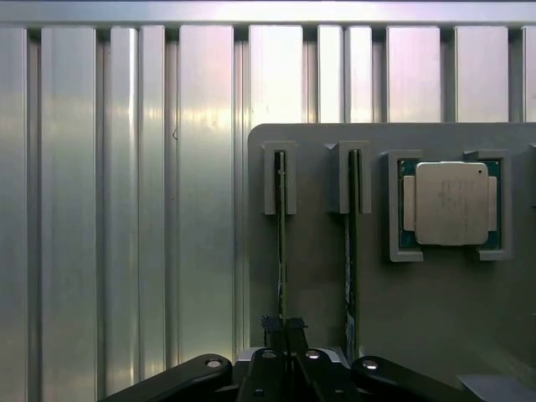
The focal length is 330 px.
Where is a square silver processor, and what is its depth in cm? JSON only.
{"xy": [453, 194], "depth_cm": 16.7}
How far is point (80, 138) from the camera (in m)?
0.188
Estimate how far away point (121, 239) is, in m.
0.188
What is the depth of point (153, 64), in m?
0.190
